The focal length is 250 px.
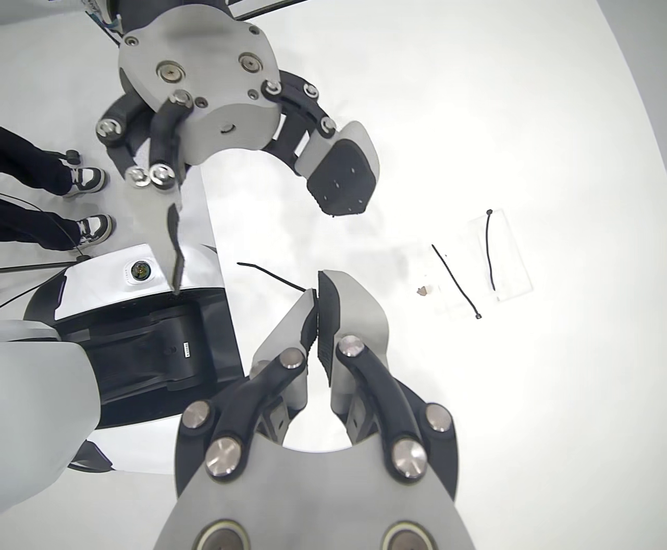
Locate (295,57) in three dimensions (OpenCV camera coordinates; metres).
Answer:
(-0.044, -0.274, 0.323)

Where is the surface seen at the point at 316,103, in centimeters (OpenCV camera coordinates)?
(-0.6, -8.3, 12.8)

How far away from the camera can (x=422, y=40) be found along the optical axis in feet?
1.012

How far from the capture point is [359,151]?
0.127 m

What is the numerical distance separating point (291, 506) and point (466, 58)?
17.46 inches

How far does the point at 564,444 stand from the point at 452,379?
0.531ft

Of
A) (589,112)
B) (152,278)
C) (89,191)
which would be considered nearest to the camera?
(589,112)

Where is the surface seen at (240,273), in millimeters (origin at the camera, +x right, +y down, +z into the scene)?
(-112, 12, 321)

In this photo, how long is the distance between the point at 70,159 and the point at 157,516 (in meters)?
1.511

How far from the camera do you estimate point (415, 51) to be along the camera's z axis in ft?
1.014

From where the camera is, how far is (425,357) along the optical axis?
297 millimetres

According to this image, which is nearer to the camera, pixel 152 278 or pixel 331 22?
pixel 331 22

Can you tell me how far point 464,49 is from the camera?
30.4 cm

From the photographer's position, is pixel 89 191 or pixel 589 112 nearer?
pixel 589 112

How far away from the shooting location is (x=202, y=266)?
58.2 centimetres

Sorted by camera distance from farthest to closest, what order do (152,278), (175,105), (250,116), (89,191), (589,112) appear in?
(89,191), (152,278), (589,112), (250,116), (175,105)

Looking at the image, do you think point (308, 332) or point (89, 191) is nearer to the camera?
point (308, 332)

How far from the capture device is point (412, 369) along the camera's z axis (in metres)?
0.298

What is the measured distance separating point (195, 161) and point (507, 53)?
0.410 m

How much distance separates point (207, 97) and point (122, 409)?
77.2 cm

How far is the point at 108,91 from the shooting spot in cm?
91.9

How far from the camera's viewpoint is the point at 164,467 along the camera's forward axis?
2.192 ft

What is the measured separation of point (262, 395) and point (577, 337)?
38.1 cm
